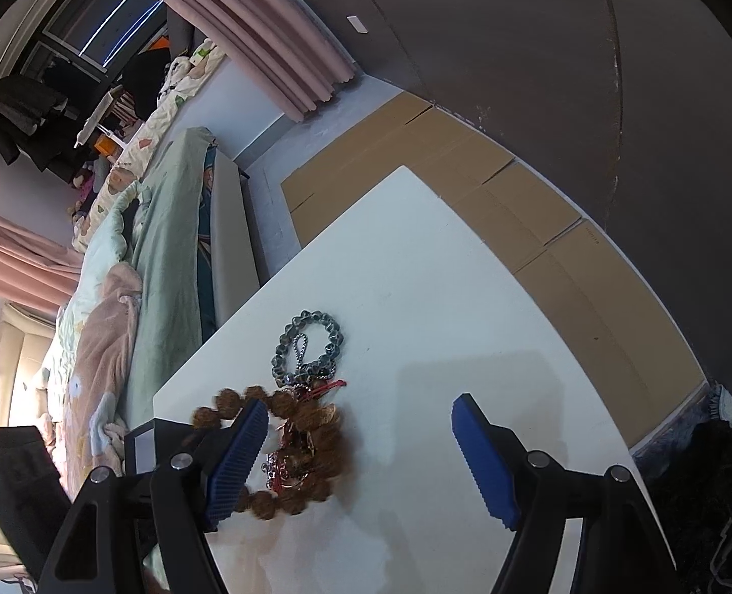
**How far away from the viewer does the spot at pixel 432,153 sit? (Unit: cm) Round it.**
89 cm

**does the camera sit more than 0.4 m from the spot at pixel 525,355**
No

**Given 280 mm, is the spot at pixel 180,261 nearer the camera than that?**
No

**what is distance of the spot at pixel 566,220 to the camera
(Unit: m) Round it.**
0.60 m

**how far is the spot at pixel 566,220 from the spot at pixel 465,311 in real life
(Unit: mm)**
606 mm

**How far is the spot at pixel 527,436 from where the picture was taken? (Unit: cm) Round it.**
14 cm

